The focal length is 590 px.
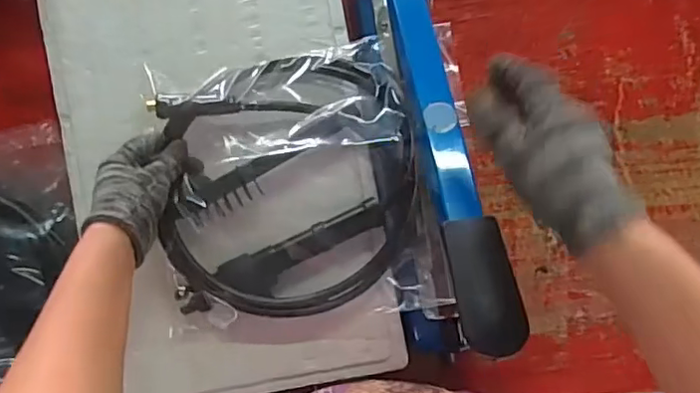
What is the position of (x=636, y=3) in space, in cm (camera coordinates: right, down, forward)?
(30.1, -20.3, 63.4)

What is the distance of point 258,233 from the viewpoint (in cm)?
52.0

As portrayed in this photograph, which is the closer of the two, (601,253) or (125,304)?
(601,253)

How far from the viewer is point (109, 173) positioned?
46.1 centimetres

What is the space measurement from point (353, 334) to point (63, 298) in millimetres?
259

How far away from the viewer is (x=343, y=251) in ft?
1.753

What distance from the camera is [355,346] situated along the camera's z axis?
0.543m

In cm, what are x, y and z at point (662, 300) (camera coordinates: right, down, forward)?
(17.0, 5.7, 33.1)

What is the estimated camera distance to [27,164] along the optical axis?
56.7 cm

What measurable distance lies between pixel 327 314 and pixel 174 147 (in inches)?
8.01

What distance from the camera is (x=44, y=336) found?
1.190ft

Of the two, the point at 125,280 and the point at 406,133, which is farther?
the point at 406,133

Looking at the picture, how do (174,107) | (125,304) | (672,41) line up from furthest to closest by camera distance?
(672,41) > (174,107) > (125,304)

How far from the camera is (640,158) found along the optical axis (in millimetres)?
631

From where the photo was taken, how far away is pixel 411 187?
523 millimetres

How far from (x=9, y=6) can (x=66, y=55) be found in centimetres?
10.4

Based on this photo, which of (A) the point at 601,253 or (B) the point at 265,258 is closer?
(A) the point at 601,253

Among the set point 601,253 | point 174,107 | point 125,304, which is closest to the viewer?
point 601,253

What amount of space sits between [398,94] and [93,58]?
28.4cm

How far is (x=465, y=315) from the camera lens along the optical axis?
381mm

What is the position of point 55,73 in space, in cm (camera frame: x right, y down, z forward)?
(-27.8, -11.7, 53.7)

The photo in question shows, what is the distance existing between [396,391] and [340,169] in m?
0.203

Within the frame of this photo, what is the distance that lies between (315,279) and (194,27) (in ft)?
0.853
